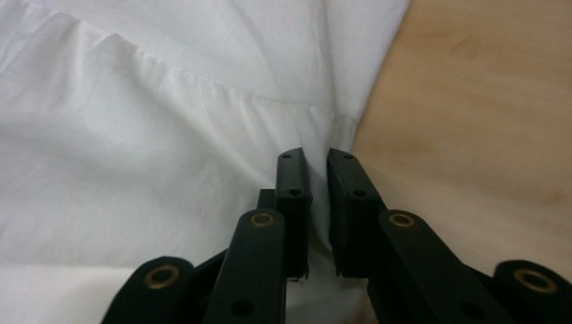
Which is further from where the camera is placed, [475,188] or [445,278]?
[475,188]

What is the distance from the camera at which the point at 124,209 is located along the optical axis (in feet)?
0.366

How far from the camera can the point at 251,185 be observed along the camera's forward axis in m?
0.109

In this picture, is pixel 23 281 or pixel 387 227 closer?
pixel 387 227

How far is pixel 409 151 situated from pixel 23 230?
6.27 inches

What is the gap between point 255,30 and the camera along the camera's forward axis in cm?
14.5

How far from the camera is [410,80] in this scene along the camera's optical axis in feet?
0.437

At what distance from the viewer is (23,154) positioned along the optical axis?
0.458ft

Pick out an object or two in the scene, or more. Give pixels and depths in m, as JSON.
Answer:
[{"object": "dress", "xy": [135, 135], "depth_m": 0.130}]

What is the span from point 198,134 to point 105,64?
0.081m

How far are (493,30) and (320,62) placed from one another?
87 millimetres

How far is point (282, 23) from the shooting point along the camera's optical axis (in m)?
0.146

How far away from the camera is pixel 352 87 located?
0.122 metres

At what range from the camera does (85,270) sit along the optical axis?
0.104 m

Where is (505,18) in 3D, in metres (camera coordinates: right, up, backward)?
(0.106, 0.070, -0.141)

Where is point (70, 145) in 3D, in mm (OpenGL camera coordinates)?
(-101, 8, -136)

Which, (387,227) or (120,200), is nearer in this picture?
(387,227)

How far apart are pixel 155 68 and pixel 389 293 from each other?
0.478 feet
